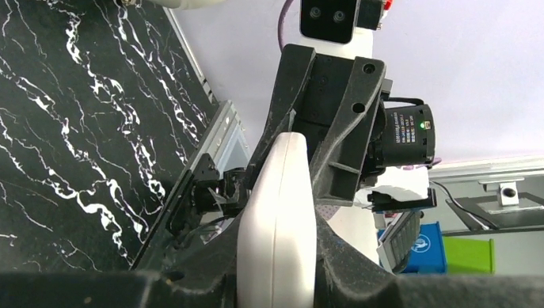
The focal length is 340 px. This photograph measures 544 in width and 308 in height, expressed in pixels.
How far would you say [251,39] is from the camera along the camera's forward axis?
0.74 meters

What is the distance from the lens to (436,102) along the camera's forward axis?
0.75 m

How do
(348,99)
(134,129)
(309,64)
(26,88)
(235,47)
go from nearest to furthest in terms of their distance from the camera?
1. (348,99)
2. (309,64)
3. (26,88)
4. (134,129)
5. (235,47)

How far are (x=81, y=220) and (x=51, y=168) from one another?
2.93 inches

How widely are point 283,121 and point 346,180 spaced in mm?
60

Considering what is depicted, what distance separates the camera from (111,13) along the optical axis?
530 mm

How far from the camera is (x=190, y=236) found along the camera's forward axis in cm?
63.2

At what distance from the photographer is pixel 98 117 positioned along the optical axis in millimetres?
481

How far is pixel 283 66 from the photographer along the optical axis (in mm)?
239

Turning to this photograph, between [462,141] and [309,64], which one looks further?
[462,141]

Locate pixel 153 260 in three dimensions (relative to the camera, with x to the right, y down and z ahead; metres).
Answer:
(-0.187, 0.169, 0.542)

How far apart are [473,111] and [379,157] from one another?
58.0cm

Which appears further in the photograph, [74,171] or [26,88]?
[74,171]

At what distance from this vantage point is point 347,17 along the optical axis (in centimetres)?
25.0

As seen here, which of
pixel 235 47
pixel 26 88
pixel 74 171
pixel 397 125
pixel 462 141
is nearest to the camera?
pixel 397 125

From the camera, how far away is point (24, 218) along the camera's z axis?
370 millimetres

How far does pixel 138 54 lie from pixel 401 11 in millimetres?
478

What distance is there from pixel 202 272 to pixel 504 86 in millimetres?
816

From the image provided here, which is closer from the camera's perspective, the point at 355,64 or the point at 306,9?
the point at 355,64

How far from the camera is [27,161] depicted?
1.250ft

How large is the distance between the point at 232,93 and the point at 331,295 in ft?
2.62

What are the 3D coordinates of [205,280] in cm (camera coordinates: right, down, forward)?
(-1.4, 2.6, 7.1)

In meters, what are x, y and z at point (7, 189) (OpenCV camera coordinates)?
(-0.270, 0.037, 0.357)
